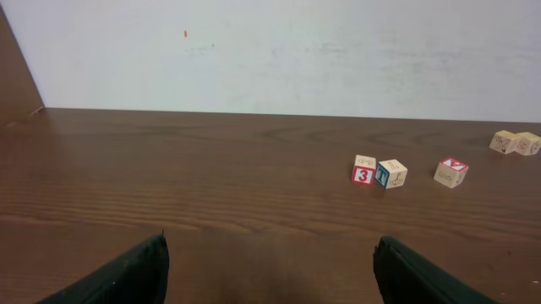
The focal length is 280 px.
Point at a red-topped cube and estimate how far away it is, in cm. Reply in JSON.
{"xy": [450, 171], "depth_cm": 38.9}
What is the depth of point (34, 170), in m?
0.42
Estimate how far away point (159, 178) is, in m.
0.41
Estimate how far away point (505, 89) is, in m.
0.57
